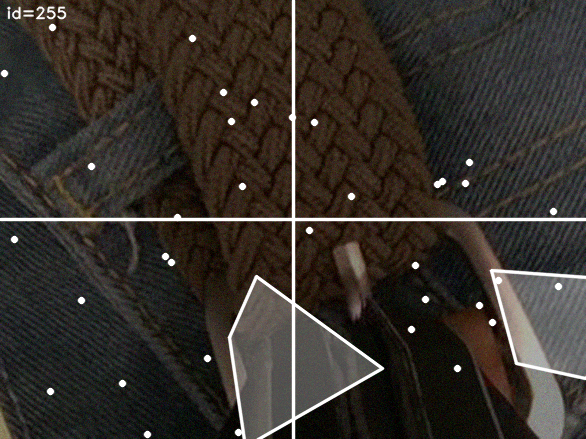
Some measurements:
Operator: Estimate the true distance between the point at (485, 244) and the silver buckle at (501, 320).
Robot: about 0.01 meters
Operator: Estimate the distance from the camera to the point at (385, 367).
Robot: about 0.08 meters
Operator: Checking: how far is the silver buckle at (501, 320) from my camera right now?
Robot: about 0.10 meters
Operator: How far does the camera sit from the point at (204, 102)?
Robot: about 0.09 meters
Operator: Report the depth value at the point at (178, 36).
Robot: about 0.09 meters
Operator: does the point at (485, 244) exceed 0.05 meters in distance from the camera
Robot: yes
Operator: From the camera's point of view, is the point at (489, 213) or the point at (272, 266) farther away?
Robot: the point at (489, 213)
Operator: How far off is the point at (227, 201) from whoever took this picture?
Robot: about 0.09 meters
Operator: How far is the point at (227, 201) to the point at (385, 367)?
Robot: about 0.03 meters
